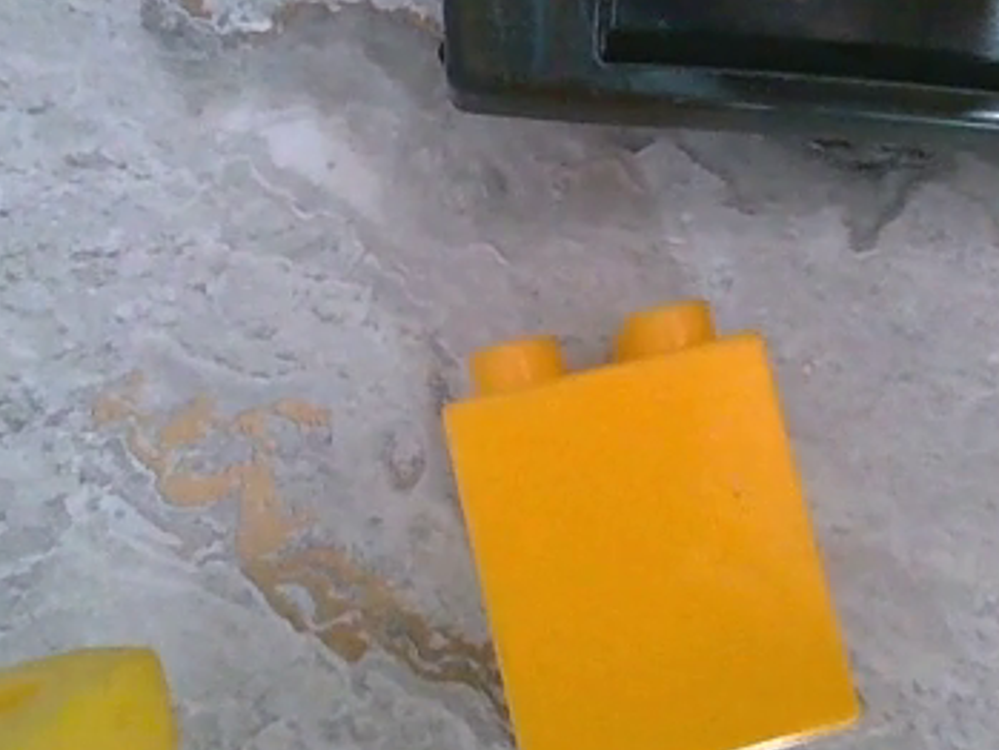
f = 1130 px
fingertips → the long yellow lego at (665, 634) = 0.013 metres
